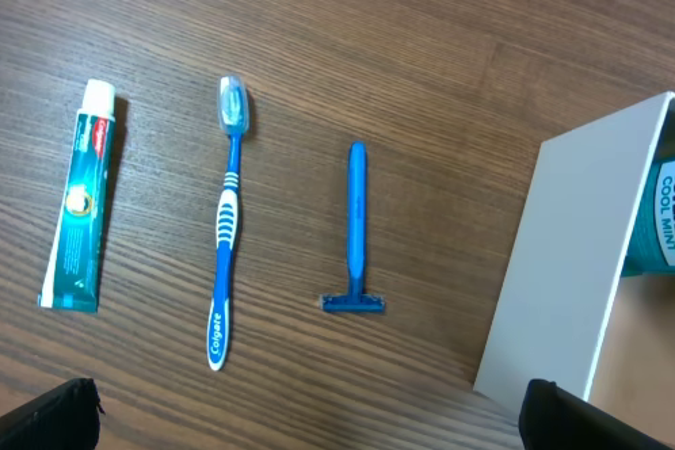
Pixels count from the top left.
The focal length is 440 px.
- Measuring the gap starting at the gripper and ending at the toothpaste tube, which direction would the ruler point, from the camera's view, right or left?
- left
- Suppose someone nudged the toothpaste tube farther from the gripper. In the camera's view, would it shift left or right?
- left
